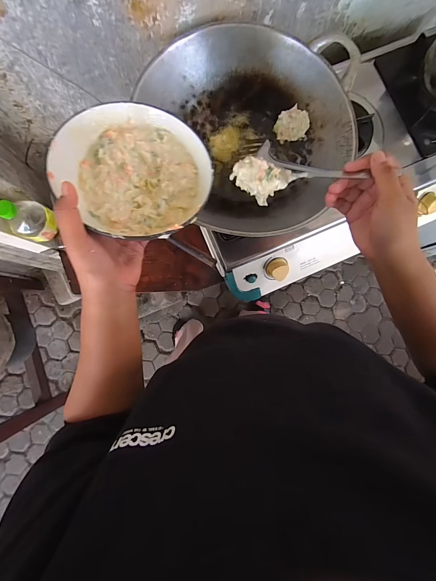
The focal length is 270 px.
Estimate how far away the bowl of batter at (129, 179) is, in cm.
31.7
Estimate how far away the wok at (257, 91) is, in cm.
49.5
